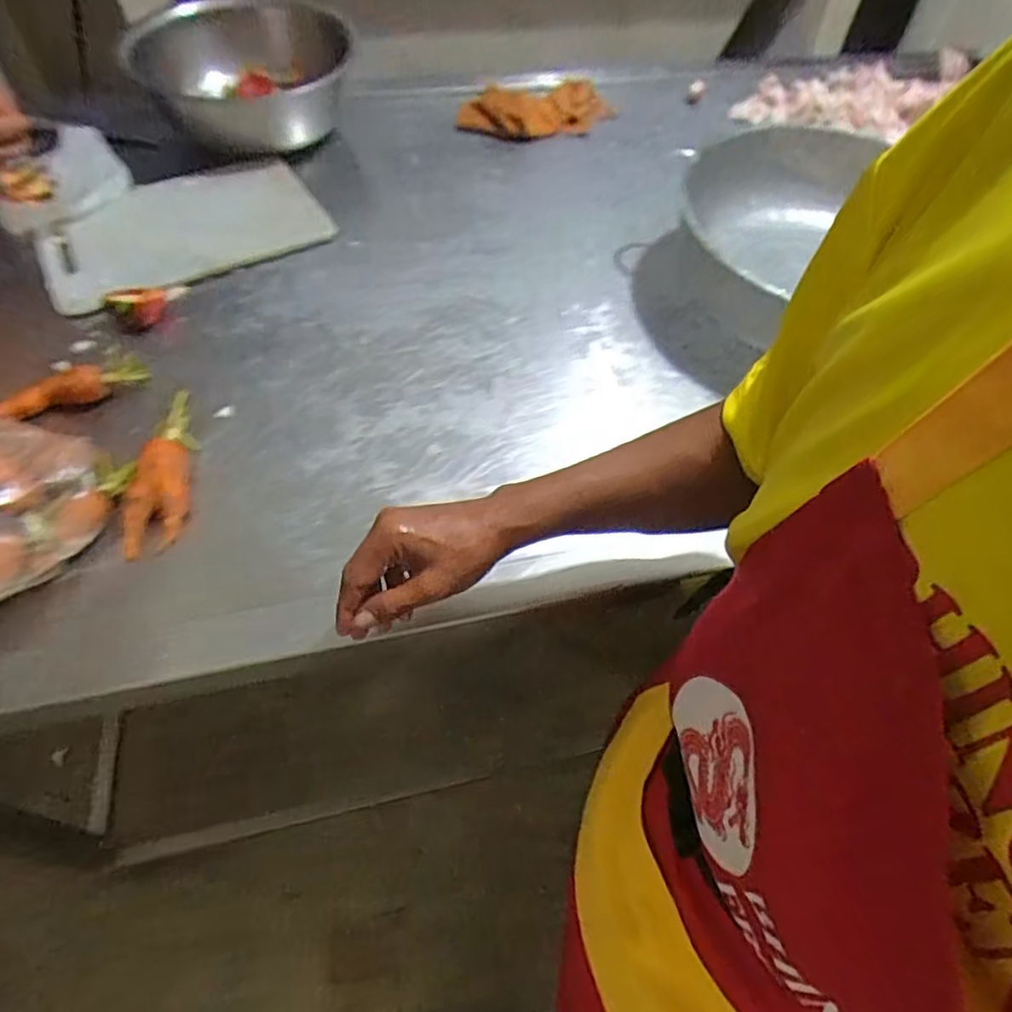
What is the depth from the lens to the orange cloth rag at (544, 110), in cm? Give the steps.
Opposite edges: (455, 124), (613, 112)
Real size across the view ≈ 26.5 cm
Size in pixels = √((613 - 455)² + (124 - 112)²) = 158 px
Focal length ≈ 630 px
Depth = focal length × real size / size in pixels = 630 × 26.5 / 158 = 105.7 cm
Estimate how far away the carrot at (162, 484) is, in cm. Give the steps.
Opposite edges: (177, 392), (172, 543)
Real size across the view ≈ 14.2 cm
Size in pixels = √((177 - 172)² + (543 - 392)²) = 151 px
Depth = focal length × real size / size in pixels = 630 × 14.2 / 151 = 59.2 cm
